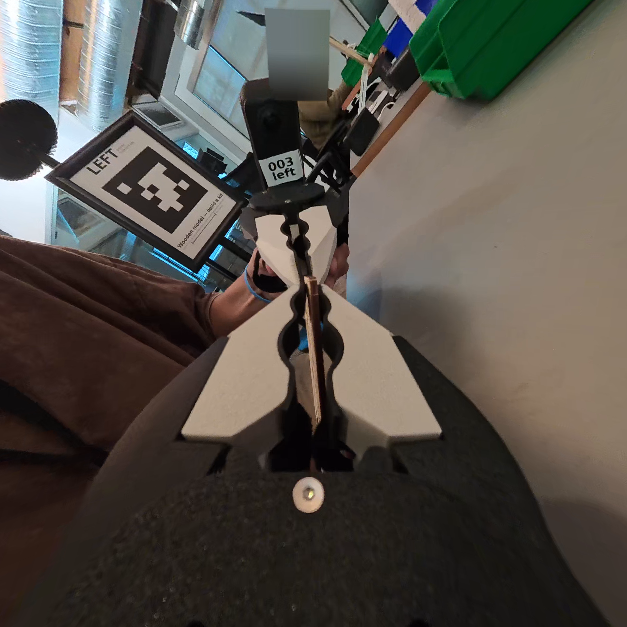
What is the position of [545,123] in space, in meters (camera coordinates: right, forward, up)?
(0.189, 0.215, 0.155)

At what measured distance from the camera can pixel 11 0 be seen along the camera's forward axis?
5.802 feet

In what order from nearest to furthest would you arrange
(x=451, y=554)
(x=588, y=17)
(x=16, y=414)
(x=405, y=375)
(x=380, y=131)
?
1. (x=451, y=554)
2. (x=405, y=375)
3. (x=16, y=414)
4. (x=588, y=17)
5. (x=380, y=131)

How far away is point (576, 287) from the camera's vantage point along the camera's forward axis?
0.429 ft

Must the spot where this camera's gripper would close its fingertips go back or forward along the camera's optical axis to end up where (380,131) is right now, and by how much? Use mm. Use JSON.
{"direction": "forward", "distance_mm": 493}

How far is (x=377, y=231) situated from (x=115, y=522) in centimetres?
39.0

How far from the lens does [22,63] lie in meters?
2.007

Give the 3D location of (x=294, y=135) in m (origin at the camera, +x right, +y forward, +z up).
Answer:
(-0.017, 0.229, 0.155)

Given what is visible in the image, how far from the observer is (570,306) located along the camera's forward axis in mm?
129

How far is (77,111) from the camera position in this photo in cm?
287.5

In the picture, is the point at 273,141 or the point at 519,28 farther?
the point at 519,28

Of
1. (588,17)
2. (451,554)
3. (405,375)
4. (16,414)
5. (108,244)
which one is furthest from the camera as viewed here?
(108,244)

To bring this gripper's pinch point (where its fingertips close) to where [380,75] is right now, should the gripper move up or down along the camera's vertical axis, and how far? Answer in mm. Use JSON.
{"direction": "up", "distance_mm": 846}

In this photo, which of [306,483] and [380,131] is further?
[380,131]

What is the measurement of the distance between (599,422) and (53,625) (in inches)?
6.23

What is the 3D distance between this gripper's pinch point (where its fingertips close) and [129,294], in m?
0.318

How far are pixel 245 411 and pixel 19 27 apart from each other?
341.3 cm

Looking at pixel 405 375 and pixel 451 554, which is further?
pixel 405 375

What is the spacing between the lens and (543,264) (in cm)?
15.2

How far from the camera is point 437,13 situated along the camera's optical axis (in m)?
0.391

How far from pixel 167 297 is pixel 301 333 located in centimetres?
21.9

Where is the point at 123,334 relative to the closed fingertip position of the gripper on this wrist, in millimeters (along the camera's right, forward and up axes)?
(-221, 155, -39)

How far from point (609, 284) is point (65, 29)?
4533mm

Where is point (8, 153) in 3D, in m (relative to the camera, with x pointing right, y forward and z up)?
(-1.459, 1.256, 0.762)

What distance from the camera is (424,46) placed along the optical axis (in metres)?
0.416

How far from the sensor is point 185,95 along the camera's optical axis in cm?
430.8

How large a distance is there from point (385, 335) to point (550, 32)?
0.399 metres
